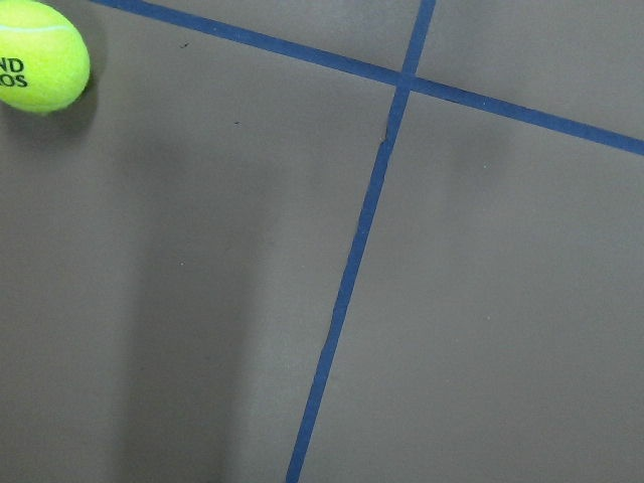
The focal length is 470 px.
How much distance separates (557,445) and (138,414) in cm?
32.5

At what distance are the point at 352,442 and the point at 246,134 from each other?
0.810ft

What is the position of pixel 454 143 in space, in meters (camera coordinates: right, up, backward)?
(0.095, 0.070, -0.338)

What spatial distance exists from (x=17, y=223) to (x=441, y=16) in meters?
0.344

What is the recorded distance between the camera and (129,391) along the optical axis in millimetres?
357

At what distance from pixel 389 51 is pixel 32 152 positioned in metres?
0.270

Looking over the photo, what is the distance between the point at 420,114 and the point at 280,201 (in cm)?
12.0

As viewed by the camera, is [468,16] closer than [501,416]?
Yes

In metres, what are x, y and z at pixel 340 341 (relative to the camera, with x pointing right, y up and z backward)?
(0.013, -0.077, -0.352)

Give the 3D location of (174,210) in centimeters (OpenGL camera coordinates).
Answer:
(-11.0, 2.2, -34.4)

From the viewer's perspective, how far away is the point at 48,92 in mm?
291

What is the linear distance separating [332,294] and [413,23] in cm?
20.3

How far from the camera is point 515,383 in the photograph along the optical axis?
1.162ft

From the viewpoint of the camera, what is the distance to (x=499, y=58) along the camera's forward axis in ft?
1.090

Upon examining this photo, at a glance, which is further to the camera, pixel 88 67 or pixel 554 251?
pixel 554 251

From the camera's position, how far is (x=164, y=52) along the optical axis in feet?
1.094

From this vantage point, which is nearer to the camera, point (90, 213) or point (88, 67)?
point (88, 67)

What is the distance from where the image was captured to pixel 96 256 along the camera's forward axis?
13.67 inches

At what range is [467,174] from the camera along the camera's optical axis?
1.115ft

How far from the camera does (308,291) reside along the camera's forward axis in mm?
349

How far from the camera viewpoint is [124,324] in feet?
1.155
